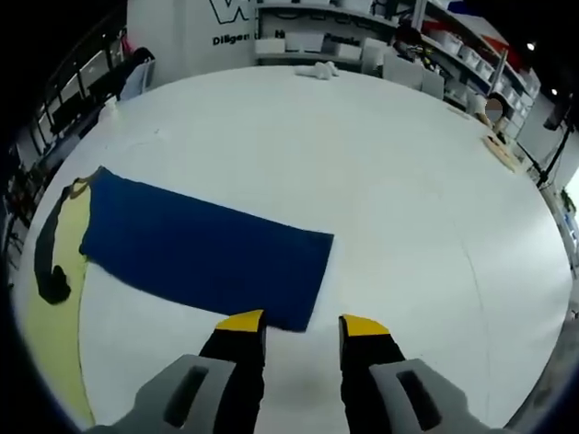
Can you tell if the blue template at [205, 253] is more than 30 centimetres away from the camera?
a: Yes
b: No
b
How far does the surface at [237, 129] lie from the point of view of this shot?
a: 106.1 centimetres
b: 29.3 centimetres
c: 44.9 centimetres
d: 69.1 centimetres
b
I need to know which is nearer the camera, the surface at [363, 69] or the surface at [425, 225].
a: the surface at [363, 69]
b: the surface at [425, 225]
b
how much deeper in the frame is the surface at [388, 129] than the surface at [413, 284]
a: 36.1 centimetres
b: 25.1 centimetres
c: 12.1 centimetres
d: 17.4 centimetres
d
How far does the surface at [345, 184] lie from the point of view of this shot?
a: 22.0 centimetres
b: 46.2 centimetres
a
